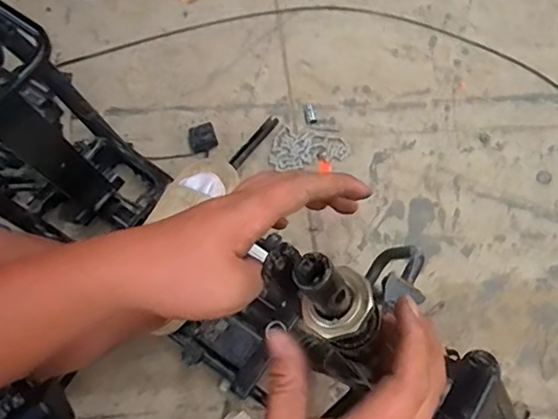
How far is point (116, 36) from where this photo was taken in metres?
1.13

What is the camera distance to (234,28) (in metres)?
1.14

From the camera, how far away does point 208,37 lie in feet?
3.72

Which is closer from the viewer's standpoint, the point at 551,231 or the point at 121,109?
the point at 551,231

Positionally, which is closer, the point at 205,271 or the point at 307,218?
the point at 205,271

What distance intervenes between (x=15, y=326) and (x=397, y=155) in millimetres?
822

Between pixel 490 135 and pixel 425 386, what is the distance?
844 mm

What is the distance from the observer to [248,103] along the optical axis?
107.1 cm

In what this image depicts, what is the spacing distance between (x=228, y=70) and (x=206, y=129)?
15.7 cm

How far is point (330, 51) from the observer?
43.38 inches

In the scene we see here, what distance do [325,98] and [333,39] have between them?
5.81 inches

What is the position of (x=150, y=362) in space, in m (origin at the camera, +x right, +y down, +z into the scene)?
(-0.208, 0.246, 0.902)

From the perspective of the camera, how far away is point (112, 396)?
2.901ft

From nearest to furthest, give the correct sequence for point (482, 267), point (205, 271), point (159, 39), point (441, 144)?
point (205, 271)
point (482, 267)
point (441, 144)
point (159, 39)

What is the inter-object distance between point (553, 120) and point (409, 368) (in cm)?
91.9

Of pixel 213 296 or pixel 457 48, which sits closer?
pixel 213 296

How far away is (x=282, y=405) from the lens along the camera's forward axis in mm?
306

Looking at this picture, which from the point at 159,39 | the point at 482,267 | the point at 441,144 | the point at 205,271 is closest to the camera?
the point at 205,271

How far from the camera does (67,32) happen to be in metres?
1.17

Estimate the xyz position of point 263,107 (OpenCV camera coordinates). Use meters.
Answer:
(-0.031, -0.213, 1.068)

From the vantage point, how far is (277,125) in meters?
1.02

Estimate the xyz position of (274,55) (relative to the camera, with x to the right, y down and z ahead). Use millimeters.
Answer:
(-9, -337, 1115)

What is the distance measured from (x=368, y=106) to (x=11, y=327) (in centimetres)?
86.8
